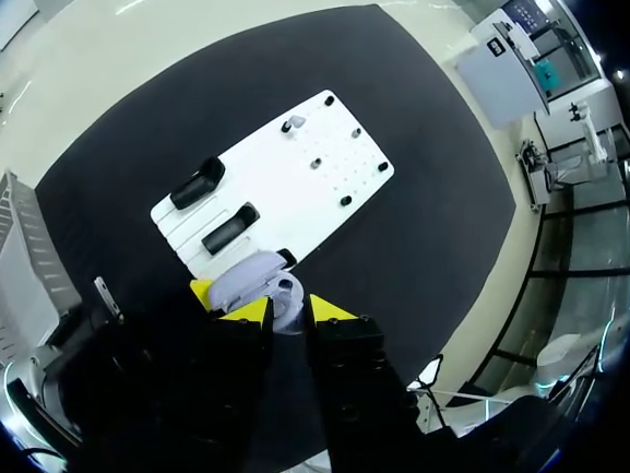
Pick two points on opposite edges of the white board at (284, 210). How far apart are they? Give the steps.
True size ≈ 15.7 cm
Opposite edges: (235, 145), (314, 249)
Size in the image = sqrt((314 - 235)^2 + (249 - 145)^2) = 131 px
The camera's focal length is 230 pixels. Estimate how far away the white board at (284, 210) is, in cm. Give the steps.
Depth = focal length * true size / size in the image = 230 * 15.7 / 131 = 27.6 cm
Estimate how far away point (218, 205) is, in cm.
25.3
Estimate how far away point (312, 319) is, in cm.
9.4
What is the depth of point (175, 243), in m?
0.236
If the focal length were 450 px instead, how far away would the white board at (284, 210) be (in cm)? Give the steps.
Depth = focal length * true size / size in the image = 450 * 15.7 / 131 = 53.9 cm
